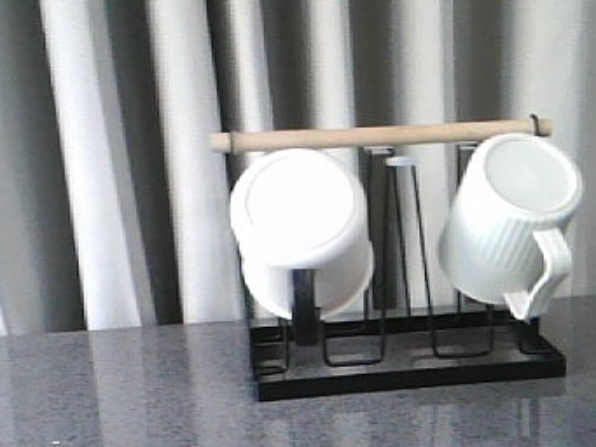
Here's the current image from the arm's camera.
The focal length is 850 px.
Question: In the real world, how long is the cup located at 500,247? Round it. Reply in plain English.
Answer: The object referred to as the cup located at 500,247 is roughly 5 inches long.

Question: Not the length, the width: how wide is the cup located at 500,247? Round it. Reply in plain English.
Answer: Edge to edge, the cup located at 500,247 spans 3 inches.

Question: How far from the camera would you say the cup located at 500,247 is? Round it. Reply in plain English.
Answer: From the lens, the cup located at 500,247 is about 22 inches away.

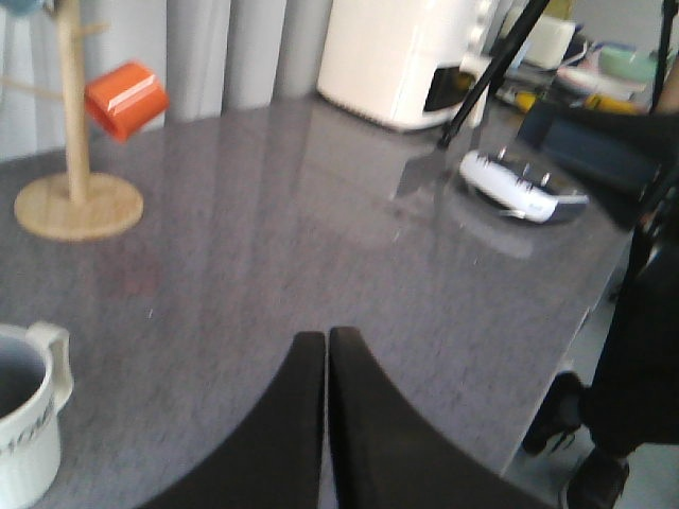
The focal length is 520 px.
Question: How far from the camera would you say the cup located at 123,98 is? Round it. Reply in plain English.
Answer: From the lens, the cup located at 123,98 is about 21 inches away.

